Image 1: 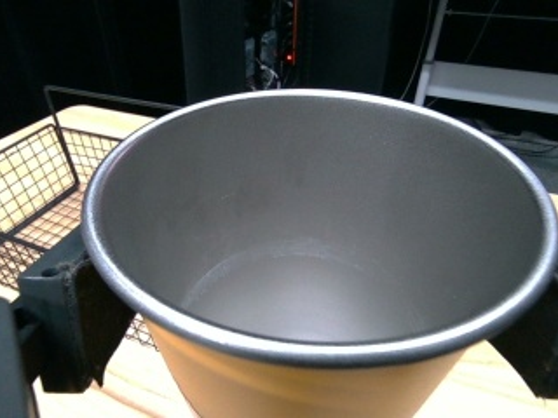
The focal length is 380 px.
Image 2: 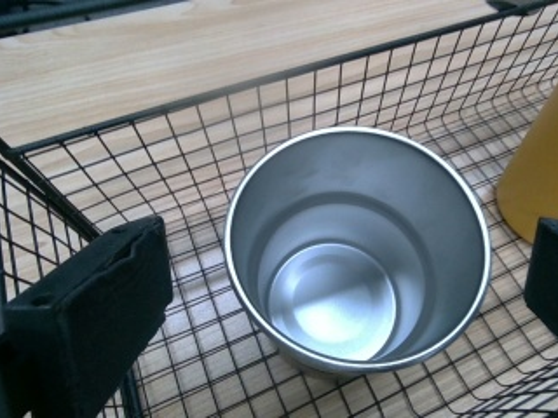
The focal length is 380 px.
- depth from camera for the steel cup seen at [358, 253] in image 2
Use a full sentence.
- The distance between the lens and the steel cup seen at [358, 253] in image 2 is 0.18 m.
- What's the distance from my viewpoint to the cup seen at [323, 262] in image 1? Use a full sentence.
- The cup seen at [323, 262] in image 1 lies at roughly 0.12 m from the camera.
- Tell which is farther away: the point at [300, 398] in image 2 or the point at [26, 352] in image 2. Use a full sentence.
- As for the point at [300, 398] in image 2 and the point at [26, 352] in image 2, the farther away is the point at [300, 398] in image 2.
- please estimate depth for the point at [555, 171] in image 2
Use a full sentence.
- From where the picture was taken, the point at [555, 171] in image 2 is about 0.15 m away.
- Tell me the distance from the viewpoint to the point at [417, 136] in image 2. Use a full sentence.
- The camera sees the point at [417, 136] in image 2 at a depth of 0.23 m.
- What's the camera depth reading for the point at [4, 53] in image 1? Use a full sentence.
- Along the camera's viewing axis, the point at [4, 53] in image 1 is 1.15 m out.
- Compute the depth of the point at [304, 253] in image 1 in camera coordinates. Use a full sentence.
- The distance from the camera to the point at [304, 253] in image 1 is 0.13 m.
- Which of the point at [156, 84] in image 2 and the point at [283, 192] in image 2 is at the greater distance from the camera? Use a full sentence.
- Between the point at [156, 84] in image 2 and the point at [283, 192] in image 2, the greater distance from the camera belongs to the point at [156, 84] in image 2.
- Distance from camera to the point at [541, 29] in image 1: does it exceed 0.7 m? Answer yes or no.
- Yes
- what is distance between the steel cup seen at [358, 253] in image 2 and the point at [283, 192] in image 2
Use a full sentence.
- Between the steel cup seen at [358, 253] in image 2 and the point at [283, 192] in image 2, the distance is 0.06 m.
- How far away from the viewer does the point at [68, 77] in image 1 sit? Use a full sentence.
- Looking through the camera, the point at [68, 77] in image 1 is about 1.34 m away.
